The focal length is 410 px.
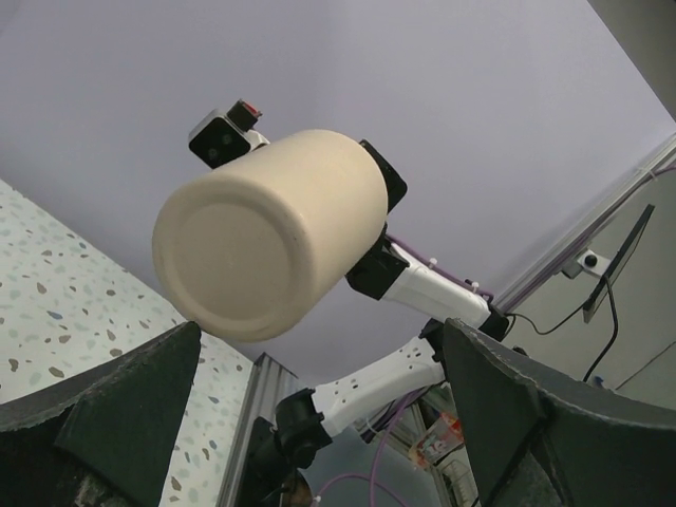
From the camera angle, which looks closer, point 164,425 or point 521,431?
point 521,431

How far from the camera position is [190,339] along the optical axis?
0.137 meters

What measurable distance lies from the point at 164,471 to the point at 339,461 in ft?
2.567

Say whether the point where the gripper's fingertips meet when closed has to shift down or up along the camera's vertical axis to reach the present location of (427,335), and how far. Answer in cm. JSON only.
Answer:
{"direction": "down", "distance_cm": 9.3}

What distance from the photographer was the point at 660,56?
181.1 centimetres

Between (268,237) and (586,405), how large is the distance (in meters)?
0.096

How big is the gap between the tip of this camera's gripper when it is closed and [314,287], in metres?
0.017

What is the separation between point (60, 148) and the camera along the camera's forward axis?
0.769 m

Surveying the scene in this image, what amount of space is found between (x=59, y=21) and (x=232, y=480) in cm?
81.3

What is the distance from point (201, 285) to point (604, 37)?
893mm

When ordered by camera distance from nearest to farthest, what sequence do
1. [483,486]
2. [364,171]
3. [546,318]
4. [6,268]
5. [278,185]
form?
[483,486] → [278,185] → [364,171] → [6,268] → [546,318]

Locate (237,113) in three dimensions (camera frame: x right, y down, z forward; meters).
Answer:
(-0.093, -0.124, 0.354)

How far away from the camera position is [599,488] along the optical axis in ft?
0.201

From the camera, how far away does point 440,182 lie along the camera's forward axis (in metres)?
0.811

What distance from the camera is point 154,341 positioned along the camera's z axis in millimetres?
118

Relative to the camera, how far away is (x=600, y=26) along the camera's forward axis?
73.4cm

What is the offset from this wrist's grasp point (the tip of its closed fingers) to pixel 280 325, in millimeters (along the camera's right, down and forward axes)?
(-14, -1, -6)

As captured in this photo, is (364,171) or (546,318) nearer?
(364,171)

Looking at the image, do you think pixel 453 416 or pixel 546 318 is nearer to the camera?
pixel 453 416

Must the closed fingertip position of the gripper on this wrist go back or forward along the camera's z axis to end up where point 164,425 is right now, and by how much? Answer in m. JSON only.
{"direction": "back", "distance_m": 0.033}

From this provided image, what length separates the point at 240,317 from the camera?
14.4 cm

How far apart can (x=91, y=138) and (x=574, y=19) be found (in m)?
0.912

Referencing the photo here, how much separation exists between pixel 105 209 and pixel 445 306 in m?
0.679

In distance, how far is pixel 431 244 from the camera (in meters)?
0.848

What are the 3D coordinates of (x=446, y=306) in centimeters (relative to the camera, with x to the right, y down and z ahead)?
(13.3, 6.6, 54.0)

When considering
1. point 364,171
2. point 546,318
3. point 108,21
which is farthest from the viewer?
point 546,318

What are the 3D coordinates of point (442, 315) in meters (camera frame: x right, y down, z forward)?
(0.129, 0.077, 0.546)
